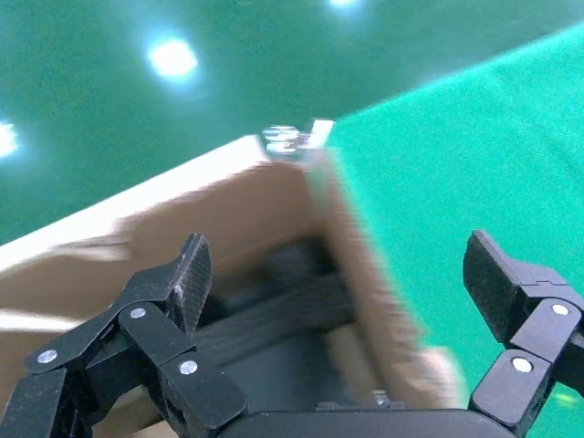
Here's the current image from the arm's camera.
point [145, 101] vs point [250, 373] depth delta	14 centimeters
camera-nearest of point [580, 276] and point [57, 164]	point [580, 276]
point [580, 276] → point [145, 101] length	57 centimeters
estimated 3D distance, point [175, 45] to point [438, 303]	49 centimeters
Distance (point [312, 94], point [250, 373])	34 centimeters
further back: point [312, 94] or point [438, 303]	point [312, 94]
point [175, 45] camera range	57 centimeters
